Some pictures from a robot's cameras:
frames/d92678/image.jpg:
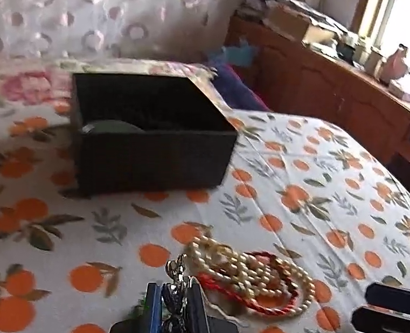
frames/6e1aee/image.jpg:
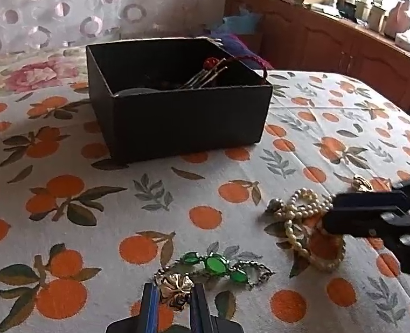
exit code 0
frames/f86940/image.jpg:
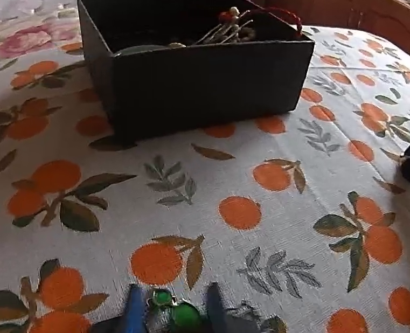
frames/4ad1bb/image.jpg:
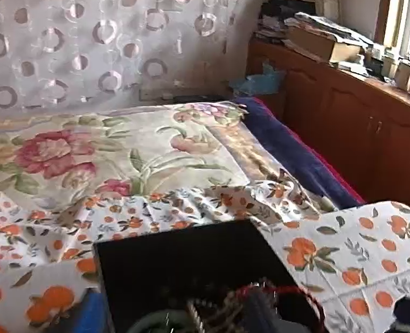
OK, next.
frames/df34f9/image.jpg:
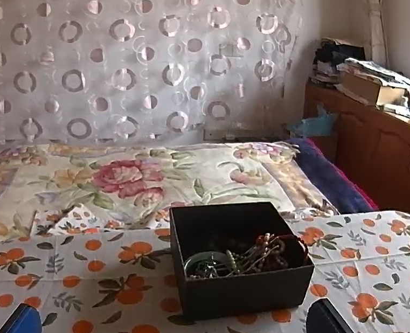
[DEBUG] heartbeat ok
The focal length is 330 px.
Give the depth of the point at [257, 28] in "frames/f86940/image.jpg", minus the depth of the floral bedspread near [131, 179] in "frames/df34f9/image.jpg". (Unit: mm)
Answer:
-956mm
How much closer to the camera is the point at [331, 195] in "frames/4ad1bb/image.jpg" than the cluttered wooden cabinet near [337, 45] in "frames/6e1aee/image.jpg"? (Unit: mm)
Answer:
537mm
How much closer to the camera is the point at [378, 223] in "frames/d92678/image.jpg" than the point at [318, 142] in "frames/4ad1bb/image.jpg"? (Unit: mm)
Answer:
1424mm
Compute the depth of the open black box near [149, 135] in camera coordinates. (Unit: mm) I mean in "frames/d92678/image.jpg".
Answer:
About 237mm
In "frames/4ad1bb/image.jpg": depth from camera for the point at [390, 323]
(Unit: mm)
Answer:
About 246mm
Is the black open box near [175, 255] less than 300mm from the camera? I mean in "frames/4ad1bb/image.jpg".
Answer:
Yes
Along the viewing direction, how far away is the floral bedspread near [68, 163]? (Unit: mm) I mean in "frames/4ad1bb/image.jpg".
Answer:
About 932mm
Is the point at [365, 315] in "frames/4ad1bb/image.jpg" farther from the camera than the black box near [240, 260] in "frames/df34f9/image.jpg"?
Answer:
No
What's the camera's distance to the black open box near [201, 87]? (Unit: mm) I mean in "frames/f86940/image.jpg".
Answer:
About 182mm
